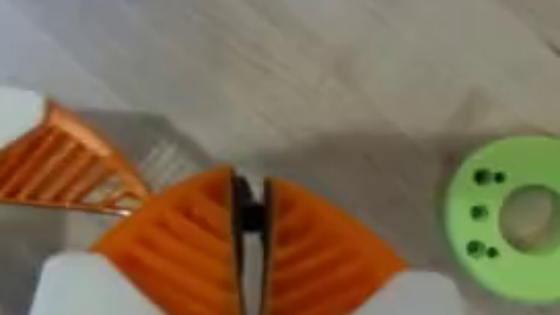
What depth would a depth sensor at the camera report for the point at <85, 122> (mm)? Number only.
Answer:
432
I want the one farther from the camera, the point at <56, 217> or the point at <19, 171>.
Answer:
point at <56, 217>
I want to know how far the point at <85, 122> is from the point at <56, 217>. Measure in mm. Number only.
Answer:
58
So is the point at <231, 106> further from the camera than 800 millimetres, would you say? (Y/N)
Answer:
N
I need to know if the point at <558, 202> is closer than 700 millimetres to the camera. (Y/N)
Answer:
Y
